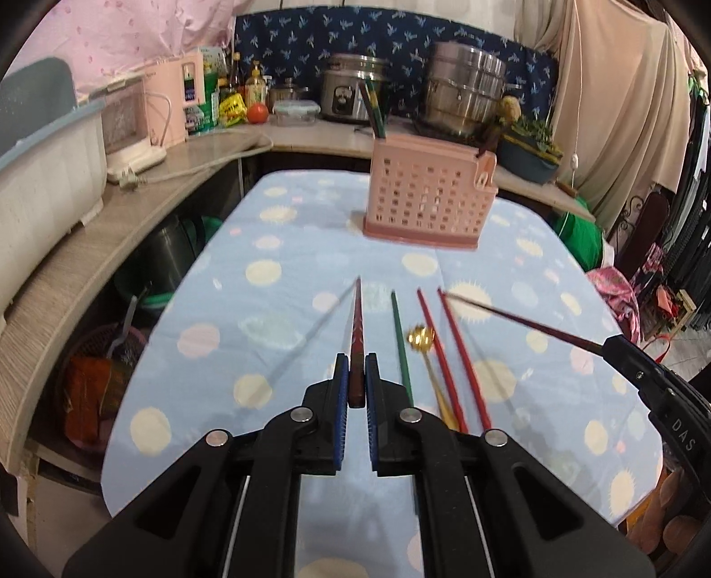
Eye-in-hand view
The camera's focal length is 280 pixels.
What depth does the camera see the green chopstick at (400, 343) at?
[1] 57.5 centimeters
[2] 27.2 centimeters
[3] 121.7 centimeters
[2]

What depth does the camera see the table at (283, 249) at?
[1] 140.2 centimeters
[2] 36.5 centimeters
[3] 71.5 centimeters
[2]

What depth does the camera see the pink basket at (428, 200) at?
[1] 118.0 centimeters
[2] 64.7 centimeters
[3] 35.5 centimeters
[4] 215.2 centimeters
[3]

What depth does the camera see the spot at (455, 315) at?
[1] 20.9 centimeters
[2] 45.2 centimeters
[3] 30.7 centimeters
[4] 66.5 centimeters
[3]

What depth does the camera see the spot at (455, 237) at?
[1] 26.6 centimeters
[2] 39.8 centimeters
[2]

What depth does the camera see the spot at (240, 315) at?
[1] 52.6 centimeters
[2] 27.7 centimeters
[2]

